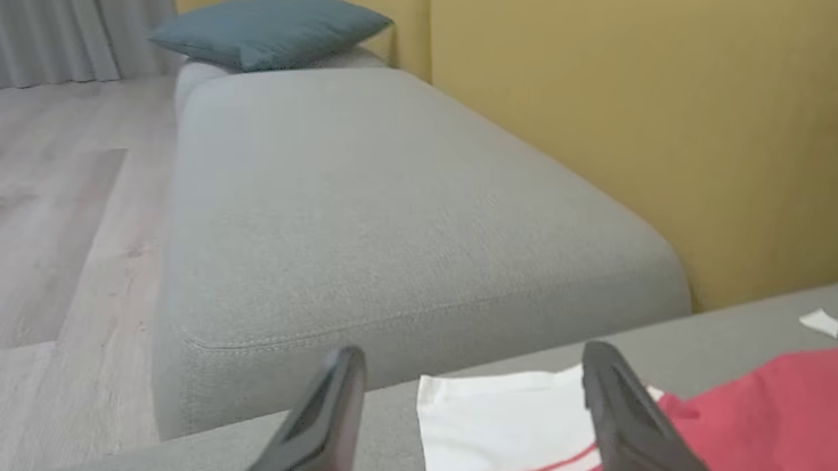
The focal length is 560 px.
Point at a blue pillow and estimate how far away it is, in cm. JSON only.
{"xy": [273, 26], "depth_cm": 137.5}
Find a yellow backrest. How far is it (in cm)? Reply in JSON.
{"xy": [712, 84], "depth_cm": 59.7}
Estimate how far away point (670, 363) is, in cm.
38.8
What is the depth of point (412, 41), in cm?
149.9
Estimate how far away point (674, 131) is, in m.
0.663
